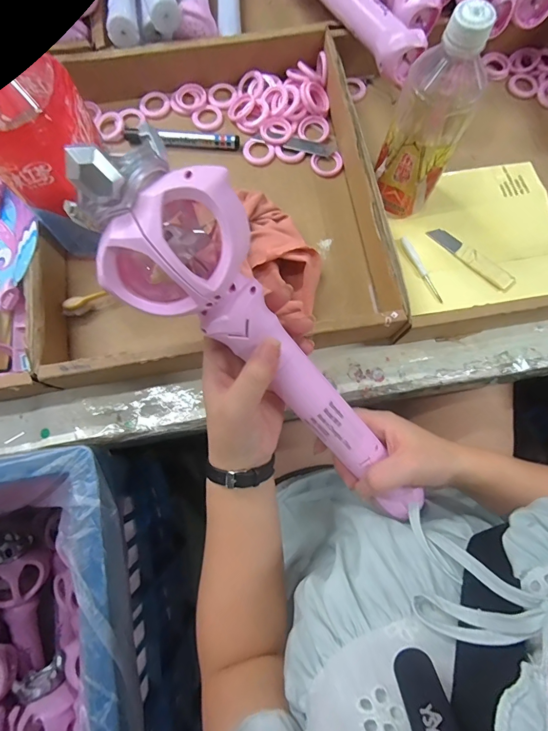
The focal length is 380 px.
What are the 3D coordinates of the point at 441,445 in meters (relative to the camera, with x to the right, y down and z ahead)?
(0.144, 0.069, 0.323)

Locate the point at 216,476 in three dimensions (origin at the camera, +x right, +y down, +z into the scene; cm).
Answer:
(-4.5, 8.7, 29.6)

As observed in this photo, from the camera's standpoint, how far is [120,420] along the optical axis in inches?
15.09

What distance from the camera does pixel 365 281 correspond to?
41.5 centimetres

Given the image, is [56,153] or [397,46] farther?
[397,46]

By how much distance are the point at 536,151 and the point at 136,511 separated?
67.7 cm

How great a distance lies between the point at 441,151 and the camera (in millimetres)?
349

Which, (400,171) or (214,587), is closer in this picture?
(214,587)

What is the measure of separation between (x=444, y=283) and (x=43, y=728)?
2.585 ft

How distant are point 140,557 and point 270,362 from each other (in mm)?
385

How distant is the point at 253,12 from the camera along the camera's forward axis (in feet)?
1.671

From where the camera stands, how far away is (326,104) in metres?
0.467

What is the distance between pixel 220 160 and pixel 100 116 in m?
0.160

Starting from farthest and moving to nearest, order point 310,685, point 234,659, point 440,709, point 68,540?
1. point 68,540
2. point 234,659
3. point 310,685
4. point 440,709

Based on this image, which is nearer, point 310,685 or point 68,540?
point 310,685

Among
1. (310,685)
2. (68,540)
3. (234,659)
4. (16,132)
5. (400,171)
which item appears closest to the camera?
(310,685)

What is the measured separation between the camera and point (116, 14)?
16.33 inches

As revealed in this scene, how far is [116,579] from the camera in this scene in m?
0.347

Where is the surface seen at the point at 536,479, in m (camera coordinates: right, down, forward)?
(0.230, 0.100, 0.332)

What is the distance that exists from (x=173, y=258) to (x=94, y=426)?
0.792 ft

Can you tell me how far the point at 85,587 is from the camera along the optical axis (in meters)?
0.326

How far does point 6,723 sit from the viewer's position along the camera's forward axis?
1.759 feet

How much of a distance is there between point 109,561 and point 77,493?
6.8cm
